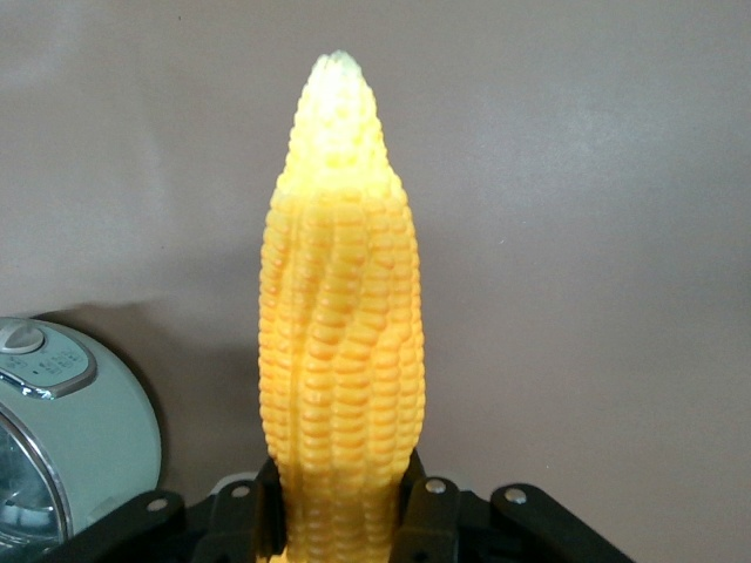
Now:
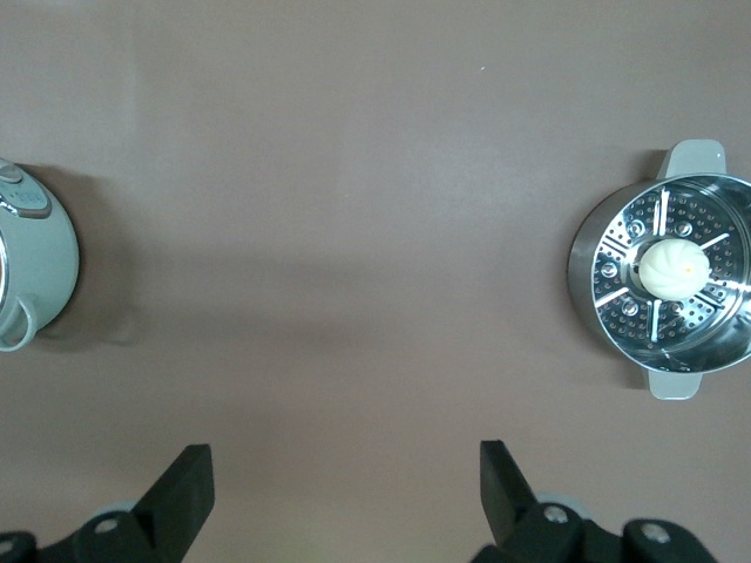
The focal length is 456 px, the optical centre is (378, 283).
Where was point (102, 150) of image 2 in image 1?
[138, 263]
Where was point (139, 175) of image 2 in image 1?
[195, 283]
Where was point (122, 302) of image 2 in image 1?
[221, 453]
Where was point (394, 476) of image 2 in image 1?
out of view
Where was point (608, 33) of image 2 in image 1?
out of view
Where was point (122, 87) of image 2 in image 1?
[139, 169]
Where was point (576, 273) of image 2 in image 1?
out of view
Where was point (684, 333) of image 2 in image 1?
out of view
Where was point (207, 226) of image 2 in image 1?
hidden
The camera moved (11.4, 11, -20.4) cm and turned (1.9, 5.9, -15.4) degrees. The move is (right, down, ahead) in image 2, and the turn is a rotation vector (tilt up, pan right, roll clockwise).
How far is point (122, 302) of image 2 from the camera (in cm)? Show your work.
Same point in image 1: (221, 453)
Lens distortion: small
Without the rotation = (221, 453) rotated by (-1.9, -5.9, 15.4) degrees = (120, 421)
Disparity in y = 421 - 302 = 119 px
Pixels from centre = 421 - 283 = 138 px
Depth = (focal length × move down - pixels from centre × move ahead) / disparity = (456 × 11 - 138 × (-20.4)) / 119 = (5016 - (-2815.2)) / 119 = 7831.2 / 119 = 65.8 cm
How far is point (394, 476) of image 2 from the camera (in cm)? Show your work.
Same point in image 1: out of view, so can't triangulate
Depth by eye ≈ 66.9 cm
